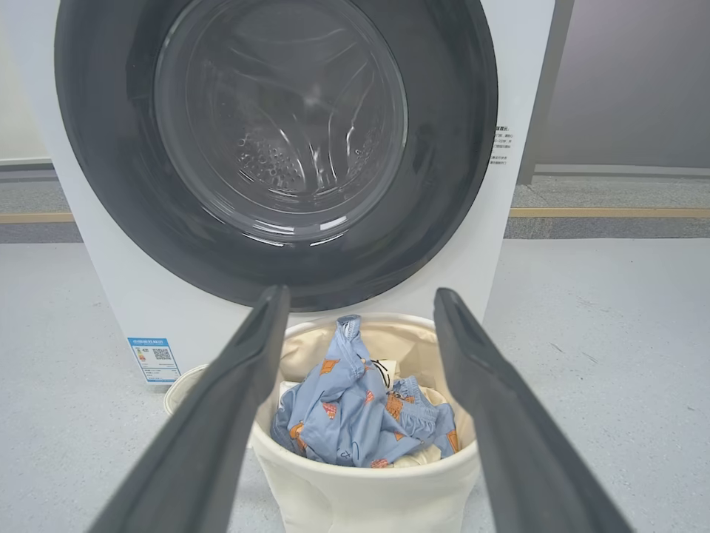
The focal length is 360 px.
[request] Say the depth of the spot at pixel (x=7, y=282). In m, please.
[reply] 1.055 m
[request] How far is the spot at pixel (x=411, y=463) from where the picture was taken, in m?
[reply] 0.408 m
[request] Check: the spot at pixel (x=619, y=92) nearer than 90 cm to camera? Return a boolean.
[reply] False
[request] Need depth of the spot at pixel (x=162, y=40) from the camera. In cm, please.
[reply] 39.3 cm
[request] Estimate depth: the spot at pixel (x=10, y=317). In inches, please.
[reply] 36.2 in
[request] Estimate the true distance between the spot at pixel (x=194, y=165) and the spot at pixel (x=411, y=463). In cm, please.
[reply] 46.1 cm
